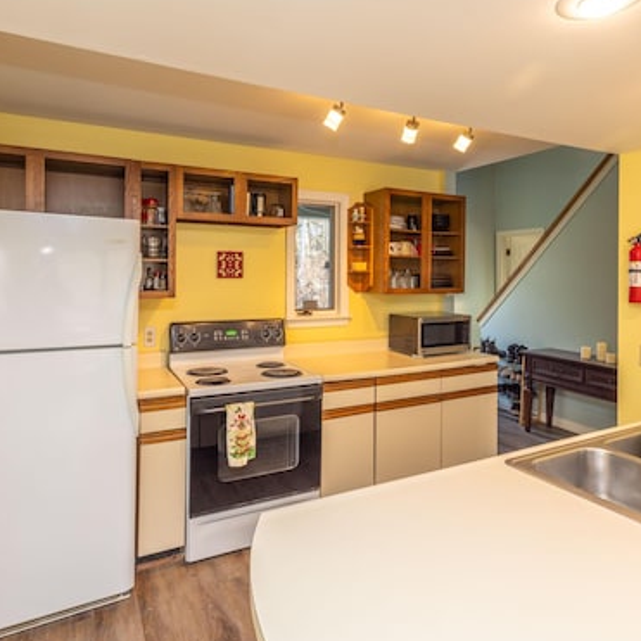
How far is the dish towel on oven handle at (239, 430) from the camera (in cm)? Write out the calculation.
Opposite edges: (240, 402), (242, 467)
Physical span ≈ 32.5 cm
Span in pixels = √((242 - 240)² + (467 - 402)²) = 65 px
Focal length ≈ 490 px
Depth = focal length · physical span / span in pixels = 490 · 32.5 / 65 = 245.0 cm
